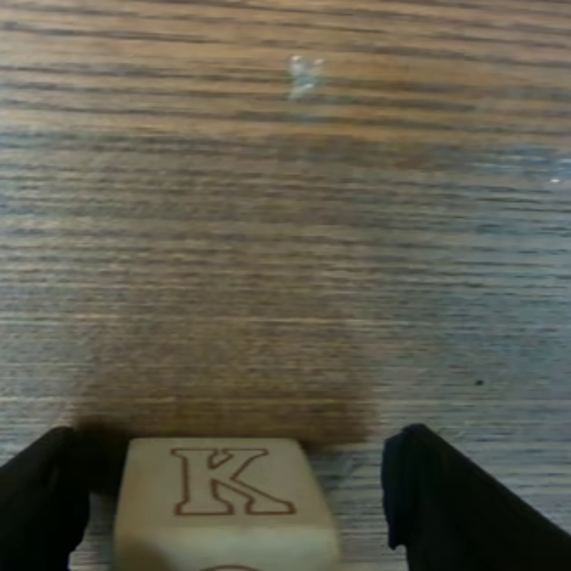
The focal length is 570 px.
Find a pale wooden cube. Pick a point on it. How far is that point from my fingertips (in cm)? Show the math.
Where the fingertips would meet: at (236, 458), depth ≈ 9.5 cm
Pale wooden cube: at (224, 510), depth ≈ 7.8 cm
Ahead = object depth - fingertip depth = 7.8 - 9.5 = -1.7 cm
Right of the fingertips ≈ -0.1 cm
Down from the fingertips ≈ 0.1 cm
Straight-line distance = sqrt(ahead^2 + right^2 + down^2) = sqrt((-1.7)^2 + (-0.1)^2 + 0.1^2) = 1.7 cm
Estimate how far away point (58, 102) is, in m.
0.091
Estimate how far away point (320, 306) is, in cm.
10.0
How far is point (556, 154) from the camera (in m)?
0.101
